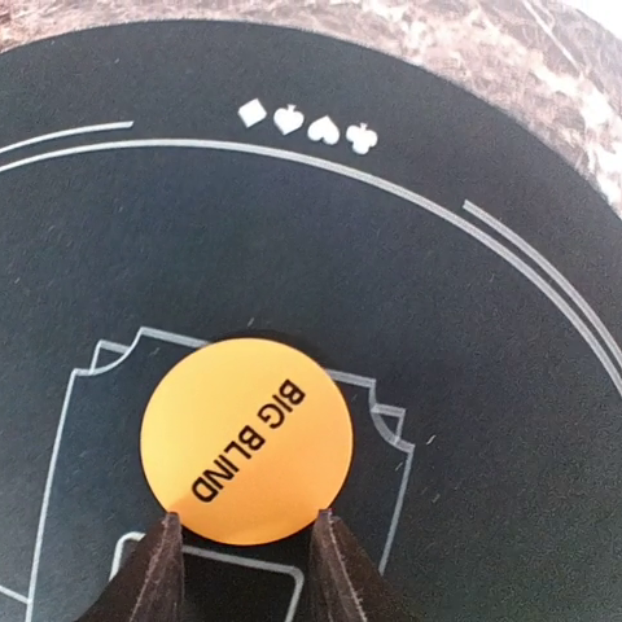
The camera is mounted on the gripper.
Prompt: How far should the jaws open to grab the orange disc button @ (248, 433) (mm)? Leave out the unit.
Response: 49

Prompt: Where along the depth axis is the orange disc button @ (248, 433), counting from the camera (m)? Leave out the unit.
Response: 0.098

